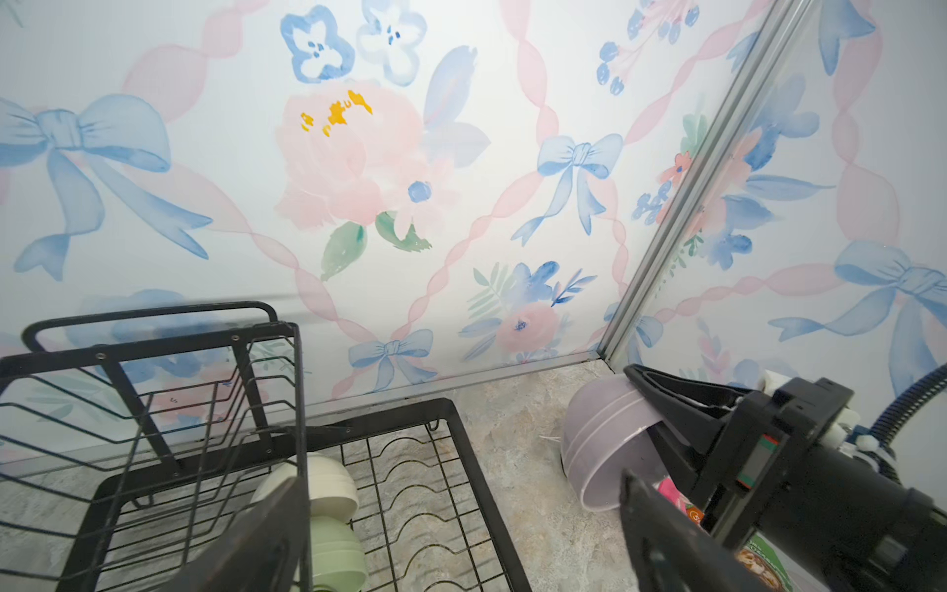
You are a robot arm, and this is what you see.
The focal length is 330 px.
the lavender bowl seen at (600, 446) approach depth from the gripper tips	0.099 m.
remaining end effector advance to the base tray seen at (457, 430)	0.297 m.
sideways move to the base tray	Left by 0.014 m.
L/R of the lavender bowl seen at (600, 446) w.r.t. gripper	Right.
the pale green bowl seen at (341, 558) in-plane fingertip correction	Left by 0.117 m, then down by 0.252 m.
left or right from the fingertips to the cream bowl seen at (329, 486)	Left.
sensor-to-cream bowl seen at (329, 486) distance	0.349 m.
